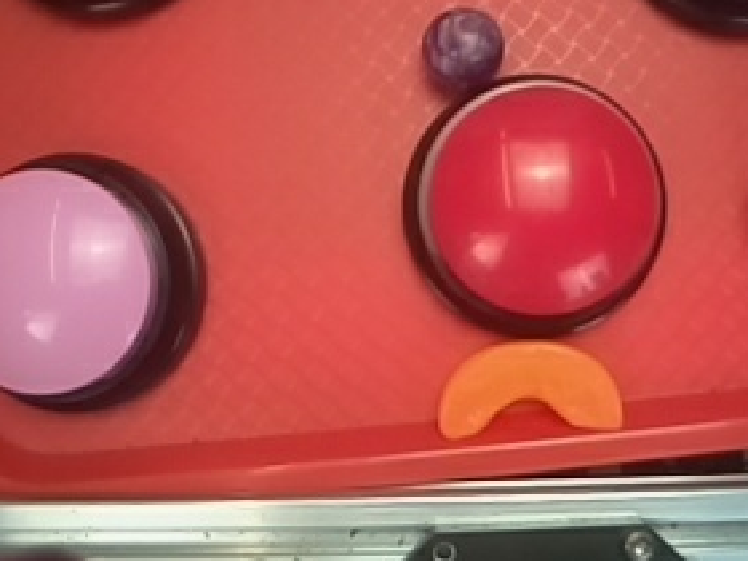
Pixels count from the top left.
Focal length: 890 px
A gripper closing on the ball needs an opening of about 2.6 cm.
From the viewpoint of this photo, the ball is 27.7 cm away.
